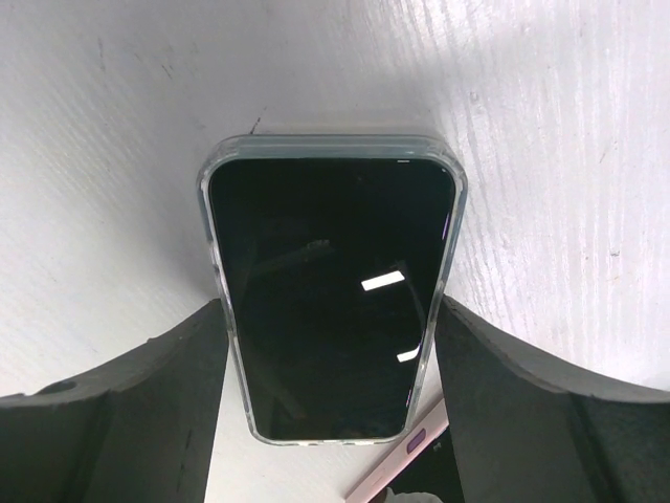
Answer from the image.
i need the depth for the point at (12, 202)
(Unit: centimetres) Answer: 12.3
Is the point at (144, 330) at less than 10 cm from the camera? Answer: no
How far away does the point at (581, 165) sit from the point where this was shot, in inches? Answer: 4.7
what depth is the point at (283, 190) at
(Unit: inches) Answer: 4.4
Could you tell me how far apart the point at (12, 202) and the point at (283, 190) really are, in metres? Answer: 0.085
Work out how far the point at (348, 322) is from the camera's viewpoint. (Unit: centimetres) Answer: 14.1
